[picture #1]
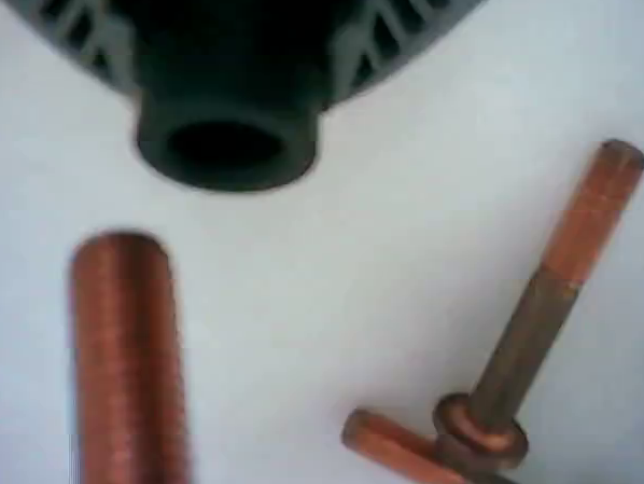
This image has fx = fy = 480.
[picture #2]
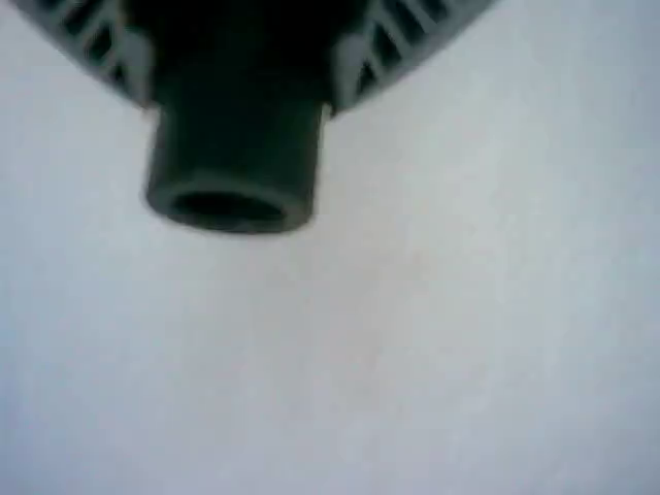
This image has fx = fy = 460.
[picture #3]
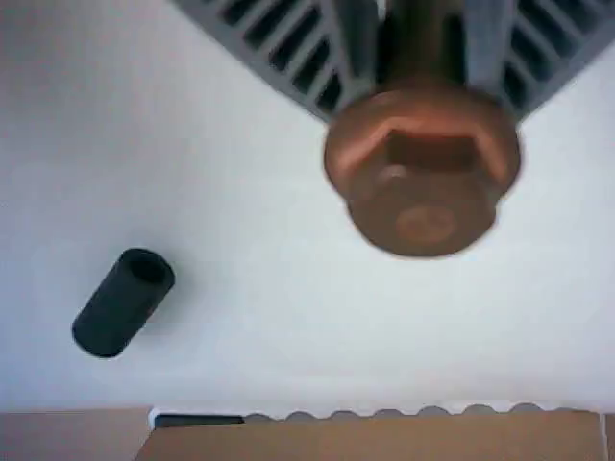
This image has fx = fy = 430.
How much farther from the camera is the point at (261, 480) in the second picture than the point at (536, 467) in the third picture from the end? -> 5.1 cm
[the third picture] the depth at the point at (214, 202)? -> Around 27.1 cm
